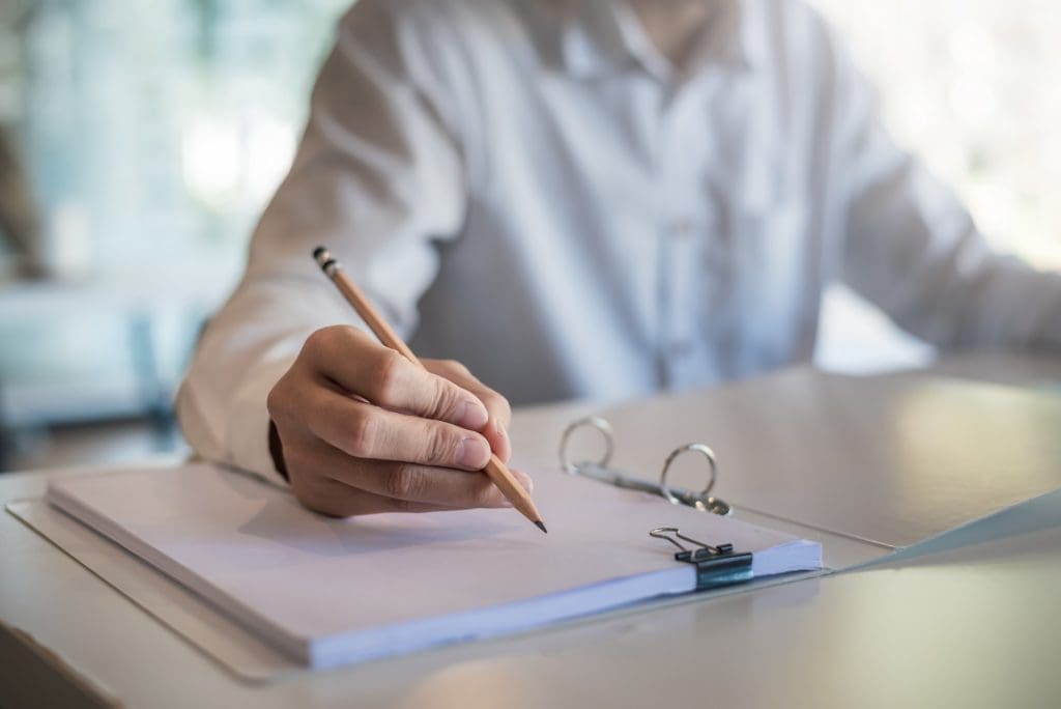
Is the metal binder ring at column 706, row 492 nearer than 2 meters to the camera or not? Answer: yep
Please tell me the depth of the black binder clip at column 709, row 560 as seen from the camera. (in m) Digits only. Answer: 0.706
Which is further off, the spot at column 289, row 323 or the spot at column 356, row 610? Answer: spot at column 289, row 323
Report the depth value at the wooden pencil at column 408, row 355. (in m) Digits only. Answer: 0.786
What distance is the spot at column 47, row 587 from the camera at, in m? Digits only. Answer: 0.706
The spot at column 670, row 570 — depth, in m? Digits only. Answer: 0.694
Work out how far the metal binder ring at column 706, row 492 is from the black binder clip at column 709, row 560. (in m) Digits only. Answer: 0.096
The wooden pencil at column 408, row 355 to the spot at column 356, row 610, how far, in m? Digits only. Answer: 0.161
